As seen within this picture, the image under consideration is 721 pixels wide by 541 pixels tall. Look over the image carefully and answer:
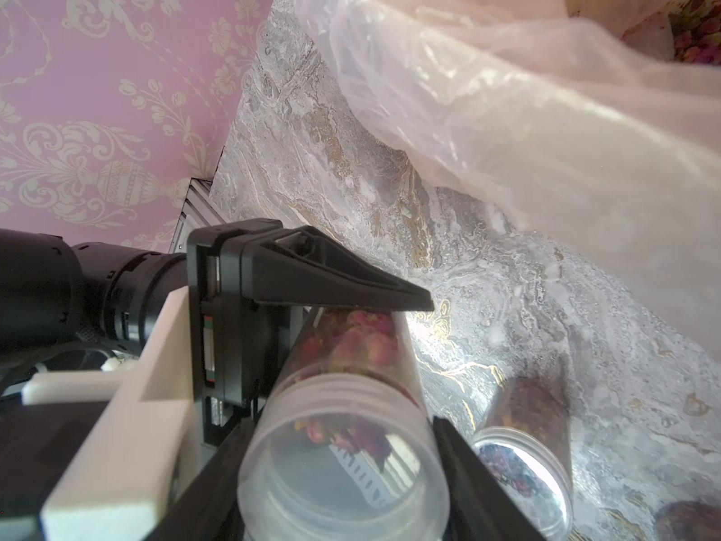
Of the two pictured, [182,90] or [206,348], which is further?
[182,90]

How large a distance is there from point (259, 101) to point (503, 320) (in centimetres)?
46.8

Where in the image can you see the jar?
(351, 375)

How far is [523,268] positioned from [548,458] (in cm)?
15.8

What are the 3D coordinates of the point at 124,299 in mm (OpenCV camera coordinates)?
(-118, 13, 143)

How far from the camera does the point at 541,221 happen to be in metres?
0.109

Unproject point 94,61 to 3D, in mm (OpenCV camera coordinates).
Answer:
(-376, -274, 397)

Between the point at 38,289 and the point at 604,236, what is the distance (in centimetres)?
21.4

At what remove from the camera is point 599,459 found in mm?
283

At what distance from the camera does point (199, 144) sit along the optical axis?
22.41 inches

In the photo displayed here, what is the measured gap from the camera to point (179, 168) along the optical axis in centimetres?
56.5

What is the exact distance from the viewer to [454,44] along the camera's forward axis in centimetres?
7.2

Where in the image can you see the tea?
(356, 336)

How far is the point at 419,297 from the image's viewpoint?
146 mm

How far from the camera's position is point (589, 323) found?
28.2 centimetres

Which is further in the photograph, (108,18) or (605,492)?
(108,18)

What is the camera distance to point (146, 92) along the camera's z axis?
0.459 m

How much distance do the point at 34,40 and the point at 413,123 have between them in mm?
540

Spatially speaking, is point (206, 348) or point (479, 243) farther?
point (479, 243)
